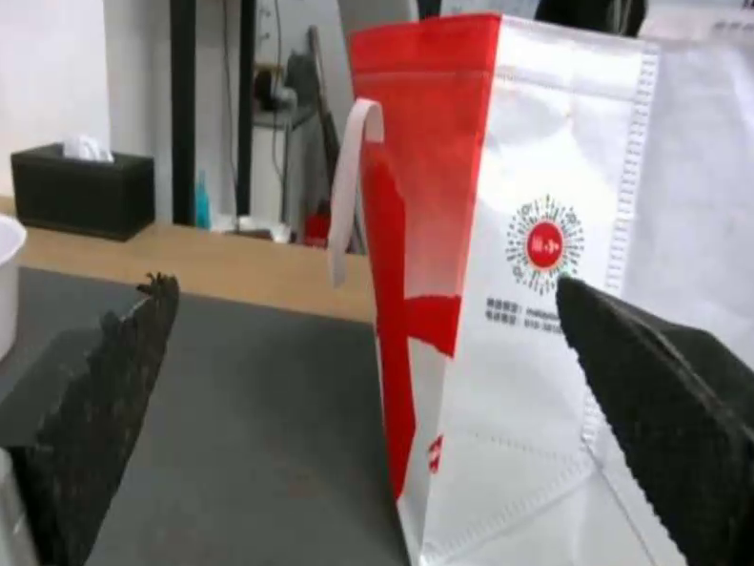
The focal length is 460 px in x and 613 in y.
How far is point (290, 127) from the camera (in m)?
1.945
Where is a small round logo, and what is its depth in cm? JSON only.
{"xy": [544, 245], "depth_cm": 28.5}
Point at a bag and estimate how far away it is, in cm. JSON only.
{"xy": [500, 159], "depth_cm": 28.3}
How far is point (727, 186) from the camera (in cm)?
26.4
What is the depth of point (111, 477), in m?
0.091
